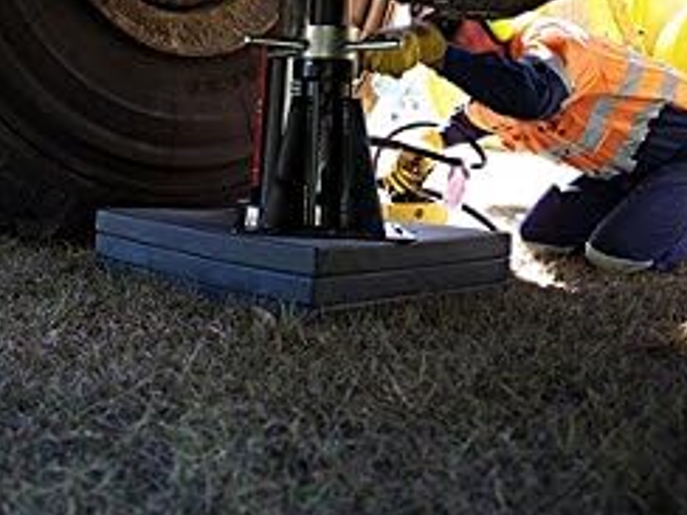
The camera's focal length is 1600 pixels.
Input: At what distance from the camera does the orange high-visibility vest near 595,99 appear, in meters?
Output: about 4.74 metres
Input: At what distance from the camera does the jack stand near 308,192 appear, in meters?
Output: about 3.52 metres
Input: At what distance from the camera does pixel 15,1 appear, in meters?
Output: about 3.77 metres
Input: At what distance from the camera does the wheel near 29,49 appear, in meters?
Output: about 3.79 metres
